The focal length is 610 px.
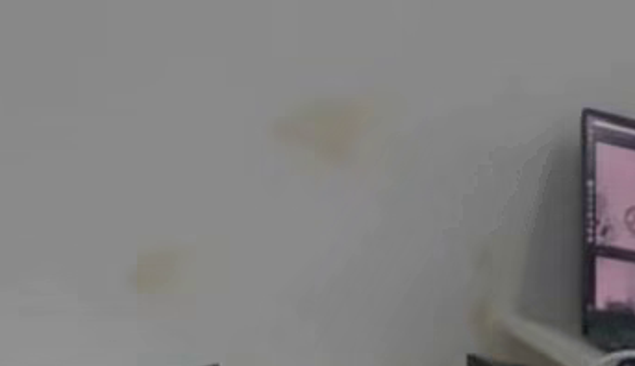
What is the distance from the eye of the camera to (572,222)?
0.751 metres

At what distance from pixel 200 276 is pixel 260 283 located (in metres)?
0.065

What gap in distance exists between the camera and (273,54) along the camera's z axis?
0.667m

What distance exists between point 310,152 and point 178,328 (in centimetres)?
23.8

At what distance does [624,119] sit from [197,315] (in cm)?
54.4

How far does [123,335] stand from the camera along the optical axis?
636mm

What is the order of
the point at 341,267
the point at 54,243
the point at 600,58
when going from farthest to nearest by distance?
the point at 600,58, the point at 341,267, the point at 54,243

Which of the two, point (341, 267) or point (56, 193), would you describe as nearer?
point (56, 193)

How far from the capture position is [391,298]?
70.1cm

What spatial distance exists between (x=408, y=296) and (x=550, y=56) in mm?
333

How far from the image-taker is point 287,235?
67.4 centimetres

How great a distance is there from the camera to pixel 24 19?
0.621 metres

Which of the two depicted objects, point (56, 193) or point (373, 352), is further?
point (373, 352)

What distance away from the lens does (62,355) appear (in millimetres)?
622

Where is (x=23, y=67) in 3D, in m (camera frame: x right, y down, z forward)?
(-0.295, -0.115, 0.620)

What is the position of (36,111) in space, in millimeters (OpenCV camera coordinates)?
(-283, -71, 620)

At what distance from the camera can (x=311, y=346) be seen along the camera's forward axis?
2.236ft

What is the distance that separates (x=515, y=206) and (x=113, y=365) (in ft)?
1.621

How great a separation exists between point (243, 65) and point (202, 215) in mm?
165

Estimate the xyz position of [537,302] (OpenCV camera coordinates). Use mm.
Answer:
(273, 148, 743)

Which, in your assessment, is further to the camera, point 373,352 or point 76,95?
point 373,352

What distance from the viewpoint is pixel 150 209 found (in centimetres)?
64.2

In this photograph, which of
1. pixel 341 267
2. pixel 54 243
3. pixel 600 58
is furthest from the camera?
pixel 600 58
